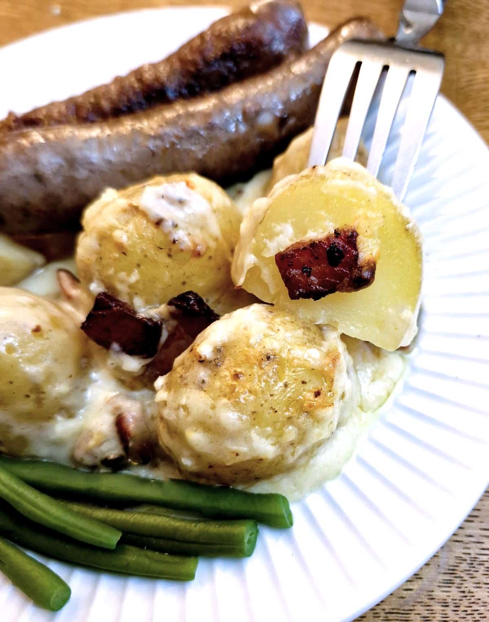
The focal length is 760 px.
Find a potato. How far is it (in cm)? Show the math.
Pixel: (254, 395)
Edges: (162, 446), (345, 349)
Span in pixels = sqrt((345 - 162)^2 + (446 - 349)^2) = 207 px
True span ≈ 4.4 cm
Depth = focal length * true span / span in pixels = 760 * 4.4 / 207 = 16.2 cm
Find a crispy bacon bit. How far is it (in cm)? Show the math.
Pixel: (324, 266)
Edges: (278, 271), (373, 261)
Span in pixels = sqrt((373 - 278)^2 + (271 - 261)^2) = 96 px
True span ≈ 2.0 cm
Depth = focal length * true span / span in pixels = 760 * 2.0 / 96 = 15.8 cm
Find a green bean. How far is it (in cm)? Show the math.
Pixel: (179, 531)
Edges: (69, 505), (256, 542)
Span in pixels = sqrt((256 - 69)^2 + (542 - 505)^2) = 191 px
True span ≈ 4.1 cm
Depth = focal length * true span / span in pixels = 760 * 4.1 / 191 = 16.3 cm
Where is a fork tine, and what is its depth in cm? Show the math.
Pixel: (415, 123)
Edges: (397, 195), (434, 56)
Span in pixels = sqrt((434 - 397)^2 + (195 - 56)^2) = 144 px
True span ≈ 3.8 cm
Depth = focal length * true span / span in pixels = 760 * 3.8 / 144 = 20.1 cm
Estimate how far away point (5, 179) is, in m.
0.20
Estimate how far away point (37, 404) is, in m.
0.17
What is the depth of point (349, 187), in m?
0.17
